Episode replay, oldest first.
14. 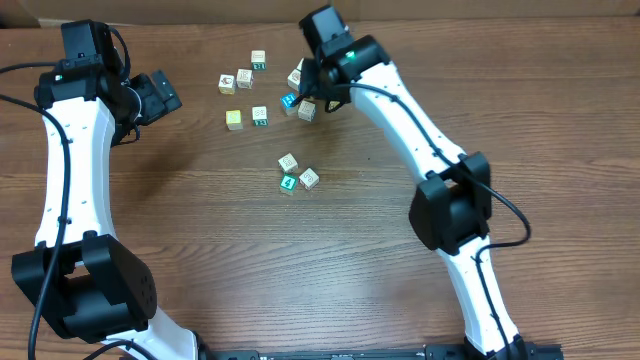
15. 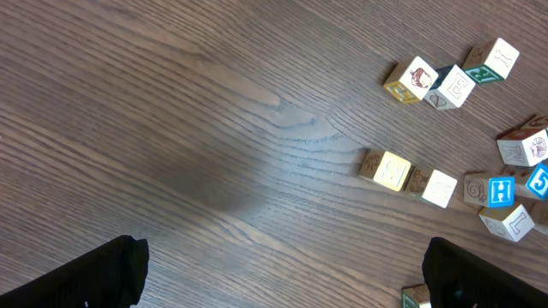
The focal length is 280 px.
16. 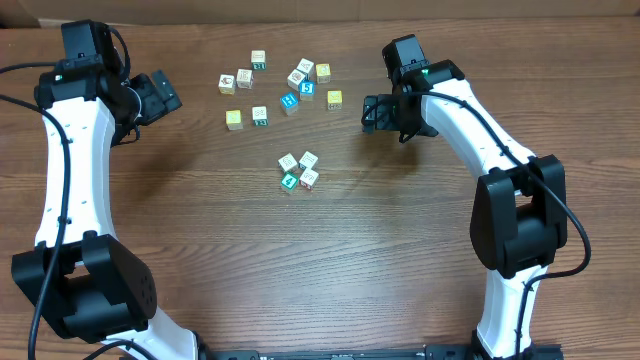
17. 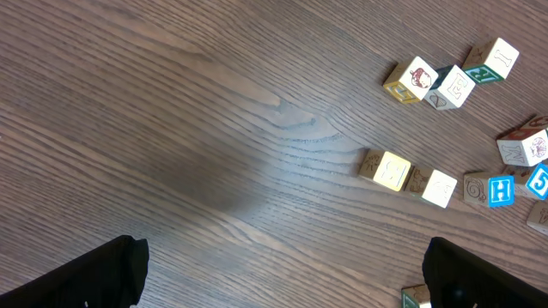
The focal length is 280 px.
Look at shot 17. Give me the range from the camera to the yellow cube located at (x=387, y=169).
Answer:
10.2 inches.
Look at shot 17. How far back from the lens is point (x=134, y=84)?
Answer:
Point (x=134, y=84) sits about 9.8 inches away.
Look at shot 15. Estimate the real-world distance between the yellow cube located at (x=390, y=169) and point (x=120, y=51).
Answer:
Close to 10.5 inches.
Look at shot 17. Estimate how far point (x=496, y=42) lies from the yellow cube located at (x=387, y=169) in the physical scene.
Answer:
Best guess: 6.7 inches.
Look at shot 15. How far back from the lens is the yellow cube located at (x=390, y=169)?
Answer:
Depth: 10.3 inches.
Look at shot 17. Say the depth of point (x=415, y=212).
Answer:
The camera is 11.9 inches from point (x=415, y=212).
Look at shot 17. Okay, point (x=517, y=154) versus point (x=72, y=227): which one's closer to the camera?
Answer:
Point (x=72, y=227) is nearer the lens.
